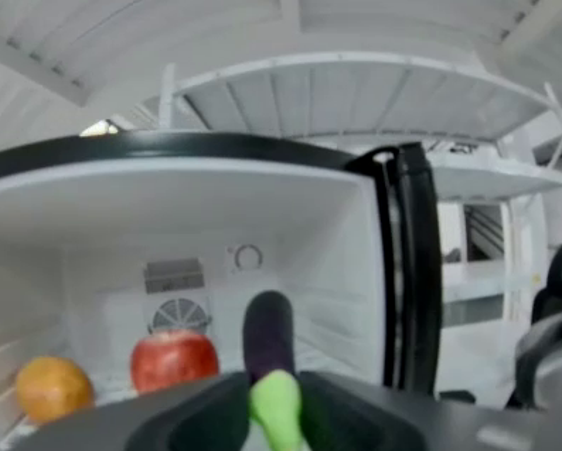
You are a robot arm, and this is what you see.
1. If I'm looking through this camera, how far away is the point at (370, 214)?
19.4 centimeters.
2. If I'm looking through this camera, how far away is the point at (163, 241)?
29.3 centimeters.
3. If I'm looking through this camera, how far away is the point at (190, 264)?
30.6 centimeters.
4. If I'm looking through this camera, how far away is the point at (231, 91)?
83.8 centimeters.
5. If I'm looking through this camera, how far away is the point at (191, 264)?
30.7 centimeters.
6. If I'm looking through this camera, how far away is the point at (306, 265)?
28.3 centimeters.
